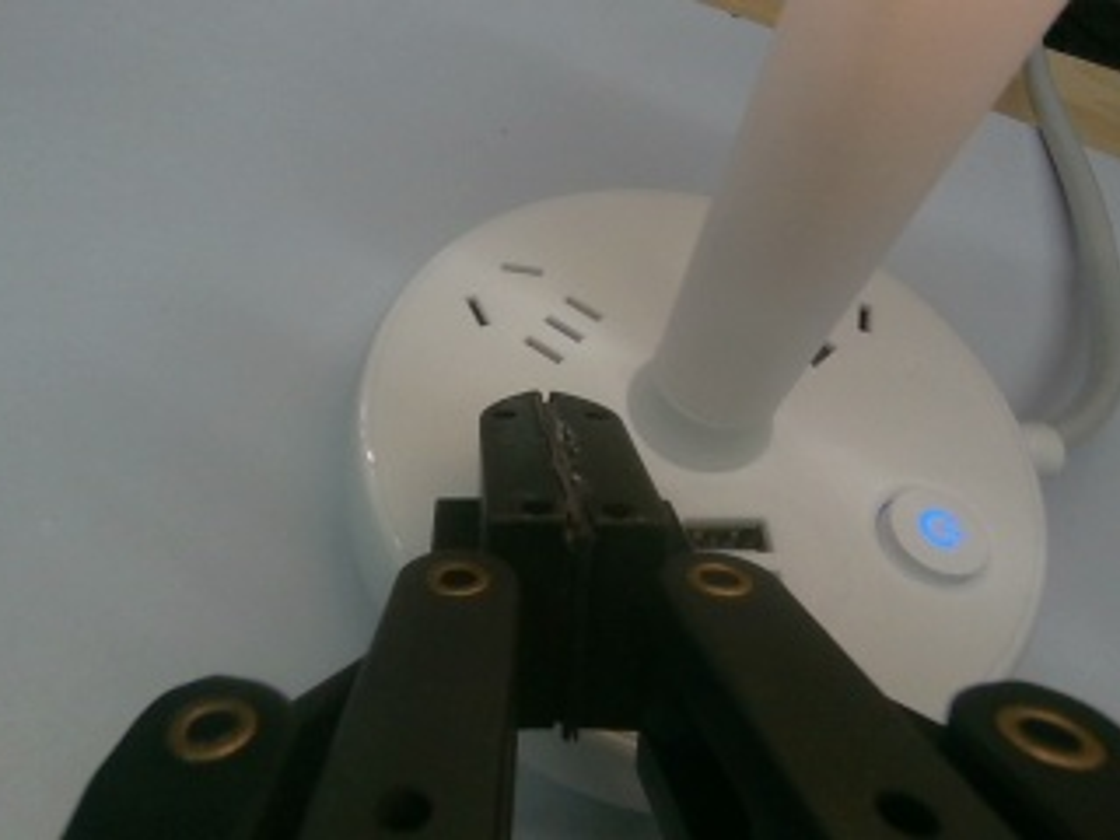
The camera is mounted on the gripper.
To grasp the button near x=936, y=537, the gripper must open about 1.6 cm.
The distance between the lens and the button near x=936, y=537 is 11.6 cm.
